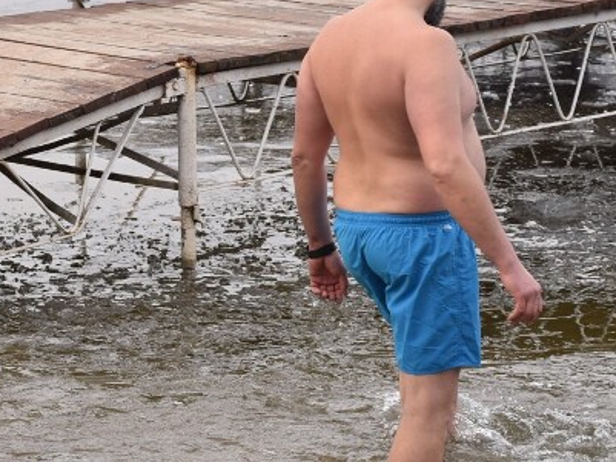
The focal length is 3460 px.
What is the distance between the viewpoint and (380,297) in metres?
10.8

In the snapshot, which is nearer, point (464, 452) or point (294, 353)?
point (464, 452)

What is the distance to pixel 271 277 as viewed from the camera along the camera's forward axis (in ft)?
59.6

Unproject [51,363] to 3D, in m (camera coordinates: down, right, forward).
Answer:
(0.57, -1.11, 14.92)

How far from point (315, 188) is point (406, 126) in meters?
0.63

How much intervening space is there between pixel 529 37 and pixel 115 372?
23.1ft

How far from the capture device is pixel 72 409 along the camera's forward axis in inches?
533

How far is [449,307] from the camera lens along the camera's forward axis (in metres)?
10.2

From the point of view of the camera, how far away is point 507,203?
21393 mm

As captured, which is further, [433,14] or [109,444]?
[109,444]

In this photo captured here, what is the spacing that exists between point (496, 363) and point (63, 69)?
12.5ft

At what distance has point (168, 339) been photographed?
15.8 metres

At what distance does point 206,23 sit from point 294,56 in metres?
2.01

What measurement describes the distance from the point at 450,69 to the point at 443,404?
4.09 ft

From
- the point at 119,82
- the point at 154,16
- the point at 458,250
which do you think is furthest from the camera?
the point at 154,16

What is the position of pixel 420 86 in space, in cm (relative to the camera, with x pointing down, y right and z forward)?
(-41, 32, 982)

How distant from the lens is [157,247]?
19382 millimetres

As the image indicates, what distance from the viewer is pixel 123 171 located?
77.6 feet

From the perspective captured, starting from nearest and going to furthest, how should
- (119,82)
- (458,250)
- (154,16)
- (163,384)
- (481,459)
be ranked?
(458,250) < (481,459) < (163,384) < (119,82) < (154,16)

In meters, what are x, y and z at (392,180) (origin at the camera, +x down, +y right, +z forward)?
(-0.15, 0.25, 10.23)

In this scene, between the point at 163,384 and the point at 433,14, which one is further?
the point at 163,384

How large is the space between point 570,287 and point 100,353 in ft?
11.0

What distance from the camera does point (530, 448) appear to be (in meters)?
12.6
